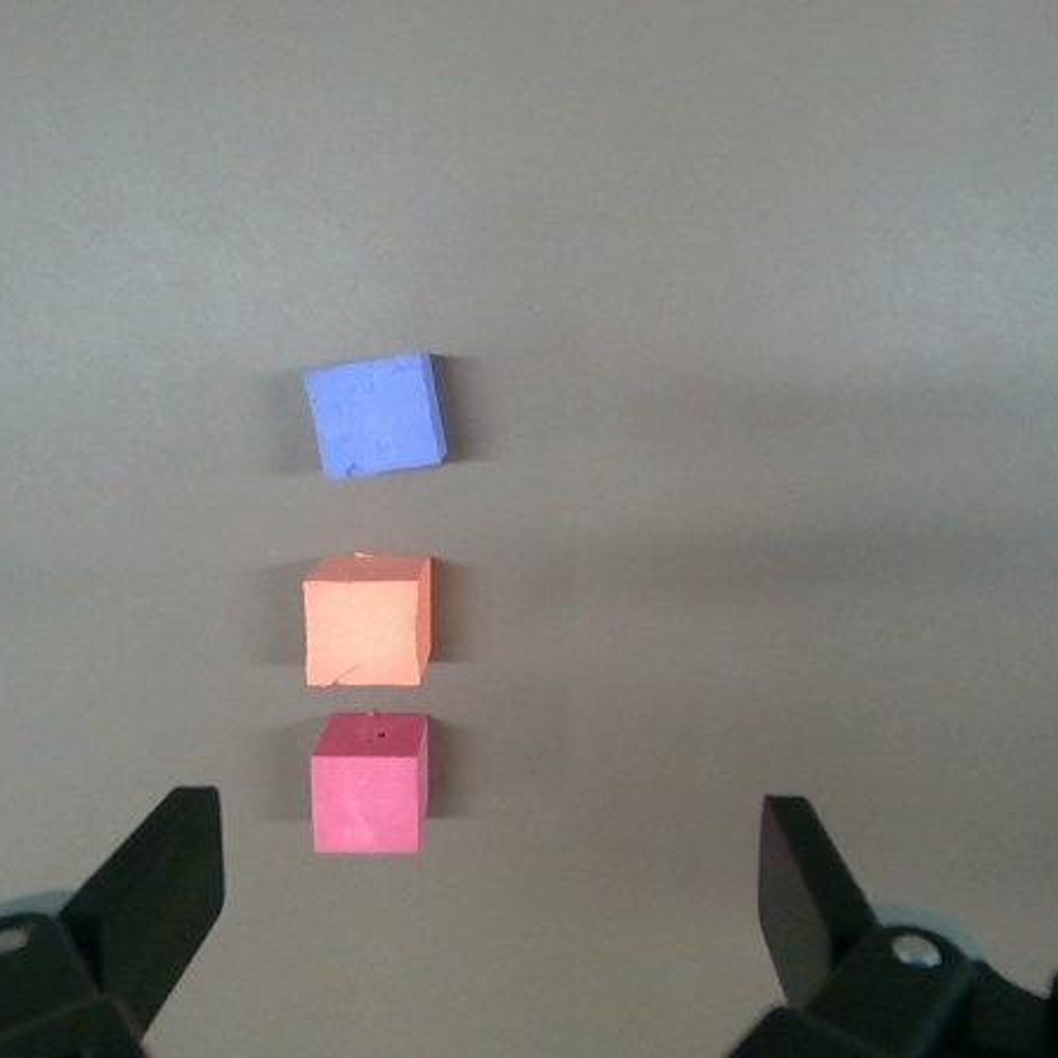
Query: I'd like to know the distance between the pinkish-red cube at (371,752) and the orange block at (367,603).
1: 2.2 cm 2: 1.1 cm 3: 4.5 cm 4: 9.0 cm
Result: 4
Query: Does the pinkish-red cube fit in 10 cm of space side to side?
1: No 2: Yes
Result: 2
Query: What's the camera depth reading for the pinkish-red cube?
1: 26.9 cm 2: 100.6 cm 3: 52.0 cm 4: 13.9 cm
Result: 3
